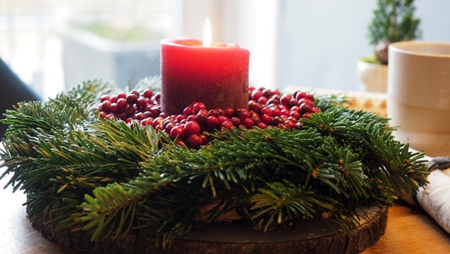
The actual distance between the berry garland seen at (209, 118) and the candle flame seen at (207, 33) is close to 97 millimetres.
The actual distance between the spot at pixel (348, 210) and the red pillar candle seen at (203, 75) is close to 163 millimetres.
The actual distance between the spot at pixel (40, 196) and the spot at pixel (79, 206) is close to 53 millimetres.
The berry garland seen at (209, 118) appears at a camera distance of 641 millimetres.
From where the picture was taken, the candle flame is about 708 millimetres away.
